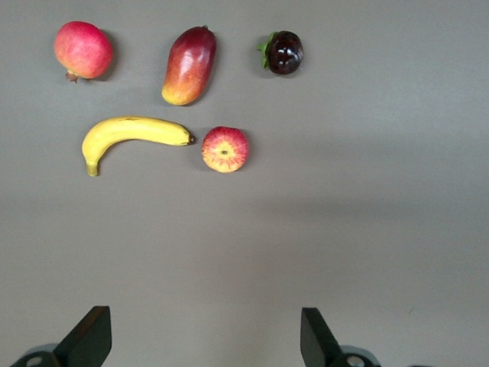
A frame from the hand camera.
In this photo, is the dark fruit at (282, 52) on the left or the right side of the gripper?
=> right
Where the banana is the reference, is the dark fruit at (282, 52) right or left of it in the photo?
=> right
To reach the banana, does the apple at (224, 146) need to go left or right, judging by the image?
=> left
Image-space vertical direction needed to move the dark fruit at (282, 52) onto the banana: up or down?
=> down
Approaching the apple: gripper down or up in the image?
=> up
